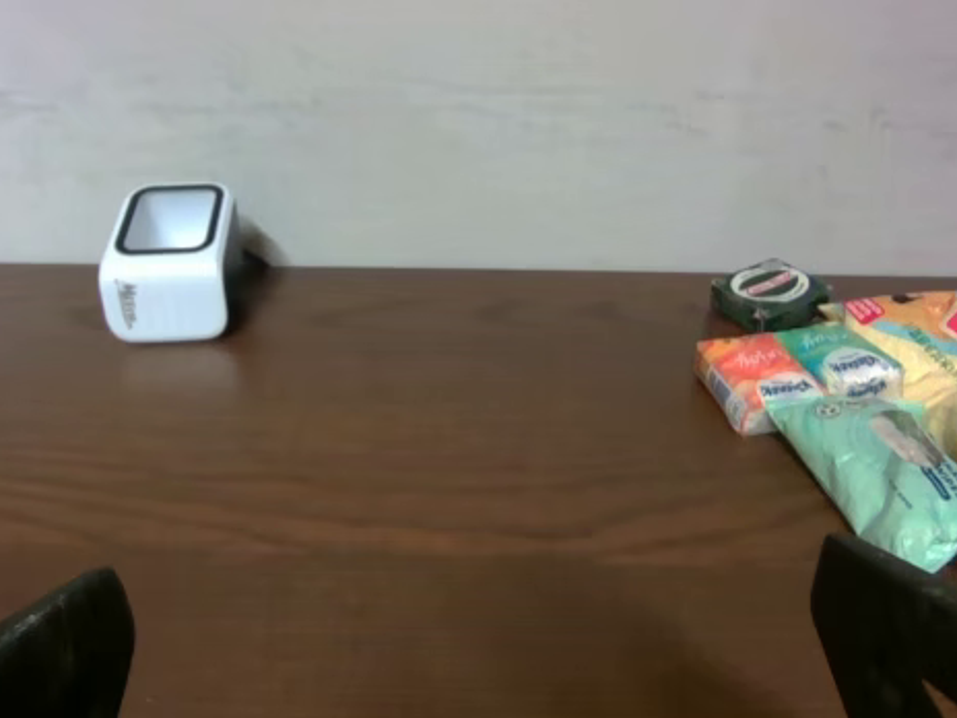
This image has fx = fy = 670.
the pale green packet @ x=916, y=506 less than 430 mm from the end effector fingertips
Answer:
yes
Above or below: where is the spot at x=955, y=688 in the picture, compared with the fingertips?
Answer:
below
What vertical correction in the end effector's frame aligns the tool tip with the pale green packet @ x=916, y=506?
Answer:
down 111 mm
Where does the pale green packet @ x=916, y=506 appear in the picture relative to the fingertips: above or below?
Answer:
above
